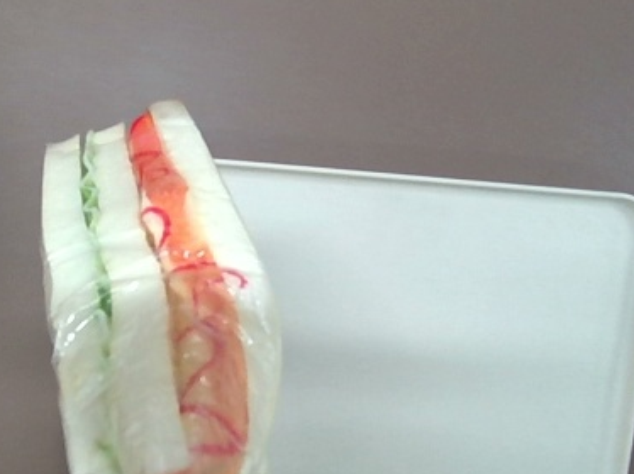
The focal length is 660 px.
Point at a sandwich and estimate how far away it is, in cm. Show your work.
Pixel: (161, 320)
Edges: (60, 389), (280, 358)
Apparent span = sqrt((280 - 60)^2 + (389 - 358)^2) = 222 px
Real span: about 4.6 cm
Distance = focal length * real span / apparent span = 660 * 4.6 / 222 = 13.7 cm
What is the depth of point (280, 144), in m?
0.421
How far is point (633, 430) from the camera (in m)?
0.456
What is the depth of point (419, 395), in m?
0.445
